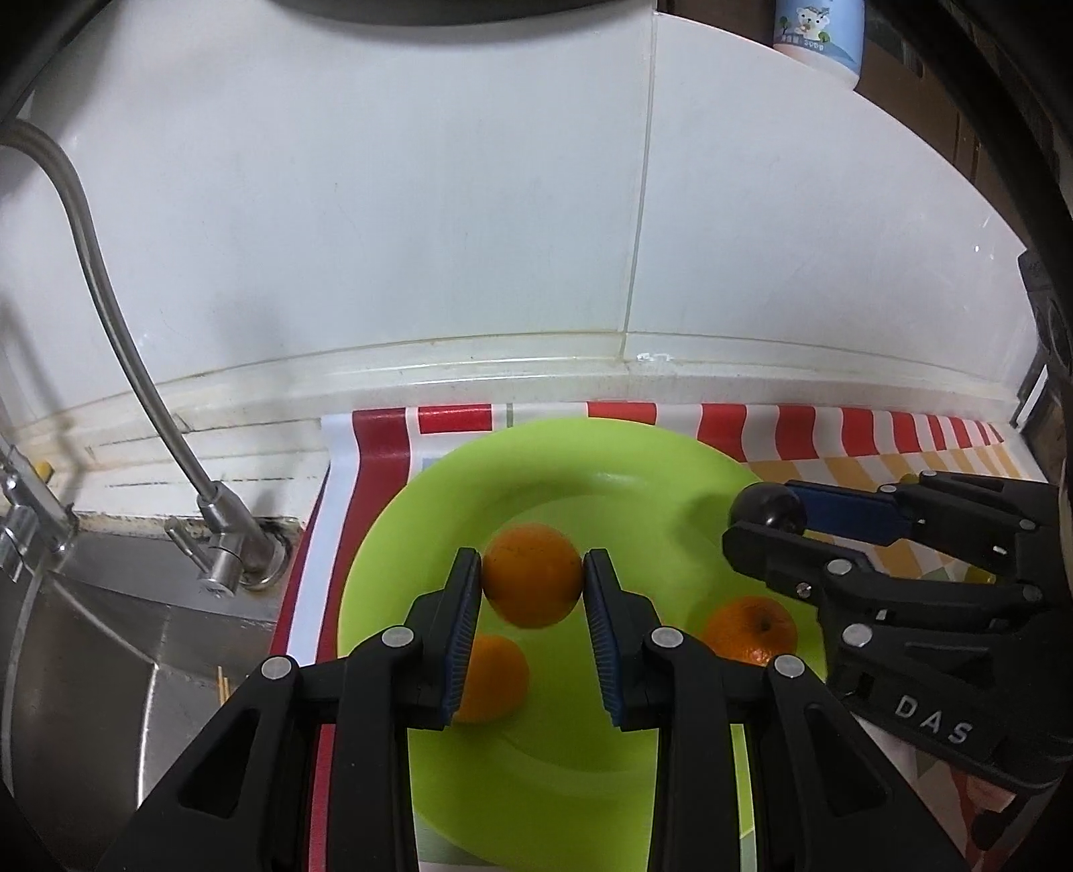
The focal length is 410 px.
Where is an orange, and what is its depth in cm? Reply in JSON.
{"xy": [530, 567], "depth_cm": 10.6}
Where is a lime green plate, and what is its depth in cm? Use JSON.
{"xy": [545, 788], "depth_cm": 10.8}
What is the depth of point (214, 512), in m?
0.154
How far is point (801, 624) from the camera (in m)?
0.143
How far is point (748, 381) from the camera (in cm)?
23.4
